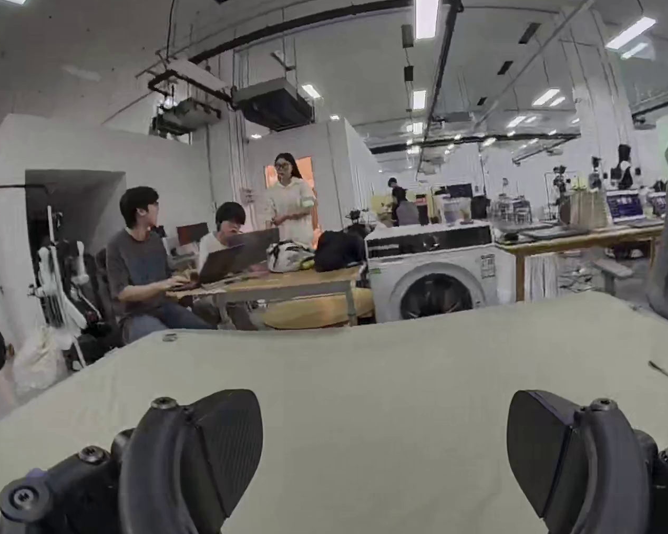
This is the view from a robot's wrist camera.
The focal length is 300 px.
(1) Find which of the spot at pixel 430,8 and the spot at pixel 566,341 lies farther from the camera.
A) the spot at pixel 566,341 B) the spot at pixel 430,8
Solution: B) the spot at pixel 430,8
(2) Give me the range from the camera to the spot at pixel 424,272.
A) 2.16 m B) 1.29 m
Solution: B) 1.29 m
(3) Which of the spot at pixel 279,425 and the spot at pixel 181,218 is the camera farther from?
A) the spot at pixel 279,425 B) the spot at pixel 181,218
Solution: B) the spot at pixel 181,218
